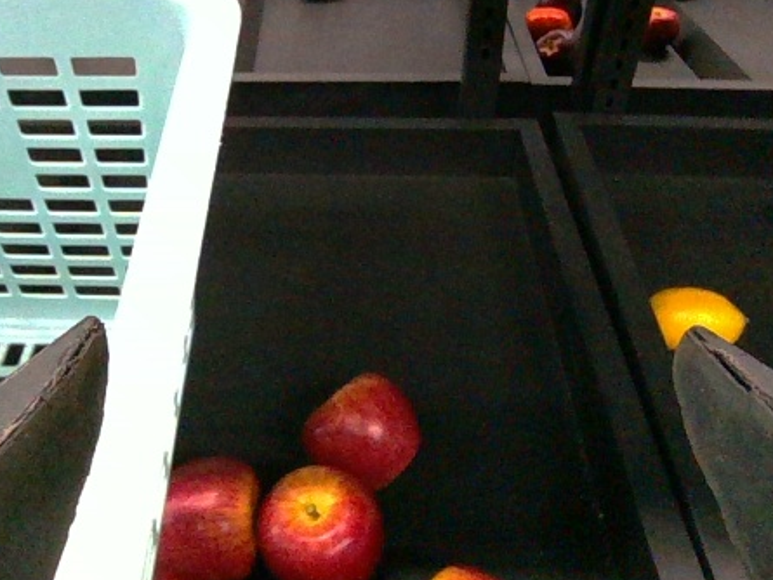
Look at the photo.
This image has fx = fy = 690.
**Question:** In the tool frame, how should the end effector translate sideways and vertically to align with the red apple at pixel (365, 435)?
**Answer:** 0.013 meters right, 0.316 meters down

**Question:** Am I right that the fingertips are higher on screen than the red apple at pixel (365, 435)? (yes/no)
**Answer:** yes

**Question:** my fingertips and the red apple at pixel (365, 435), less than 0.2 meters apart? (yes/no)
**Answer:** no

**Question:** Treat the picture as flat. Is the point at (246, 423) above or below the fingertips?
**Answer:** below

